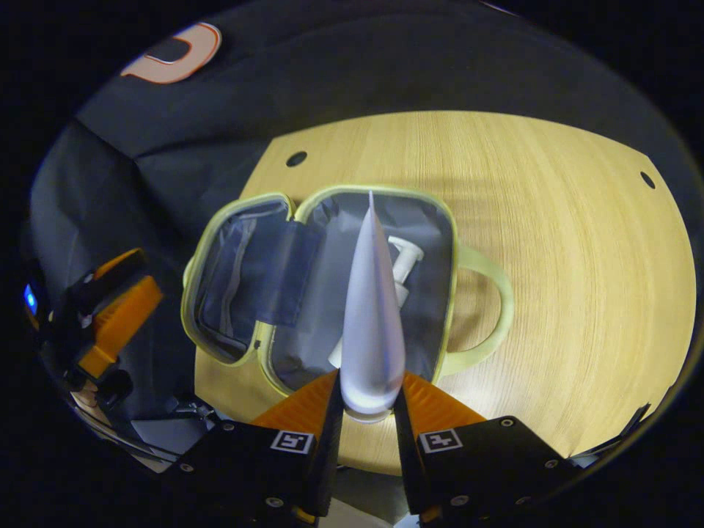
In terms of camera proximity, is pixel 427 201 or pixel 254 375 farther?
pixel 254 375

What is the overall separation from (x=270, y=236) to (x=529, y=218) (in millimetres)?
415

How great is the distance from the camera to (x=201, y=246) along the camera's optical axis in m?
0.368

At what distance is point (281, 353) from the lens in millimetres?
280

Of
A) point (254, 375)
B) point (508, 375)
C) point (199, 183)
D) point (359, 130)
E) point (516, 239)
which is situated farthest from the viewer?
point (199, 183)

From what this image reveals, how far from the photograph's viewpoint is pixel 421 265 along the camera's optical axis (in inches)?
11.45

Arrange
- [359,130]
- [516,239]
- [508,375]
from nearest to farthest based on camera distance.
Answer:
[508,375] < [516,239] < [359,130]

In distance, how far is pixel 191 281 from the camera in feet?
1.150

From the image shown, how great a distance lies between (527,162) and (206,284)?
2.076ft

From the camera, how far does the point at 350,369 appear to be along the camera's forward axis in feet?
0.351

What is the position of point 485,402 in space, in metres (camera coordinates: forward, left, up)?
(0.218, -0.172, -0.205)

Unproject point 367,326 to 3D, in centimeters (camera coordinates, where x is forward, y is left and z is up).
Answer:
(10.8, -0.7, -3.4)

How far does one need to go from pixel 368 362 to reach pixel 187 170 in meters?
0.713

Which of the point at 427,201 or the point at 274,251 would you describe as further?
the point at 274,251

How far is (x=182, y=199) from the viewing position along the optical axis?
2.028 feet

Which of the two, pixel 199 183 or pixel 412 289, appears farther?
pixel 199 183

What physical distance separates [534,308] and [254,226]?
1.533 ft

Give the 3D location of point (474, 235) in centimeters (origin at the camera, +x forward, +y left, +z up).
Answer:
(30.3, -17.4, 4.8)

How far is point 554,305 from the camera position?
8.95 inches

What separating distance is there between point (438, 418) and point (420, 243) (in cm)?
26.1

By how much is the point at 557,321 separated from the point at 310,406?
12.76 inches

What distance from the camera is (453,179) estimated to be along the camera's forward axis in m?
0.341

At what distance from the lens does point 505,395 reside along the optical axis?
0.695ft
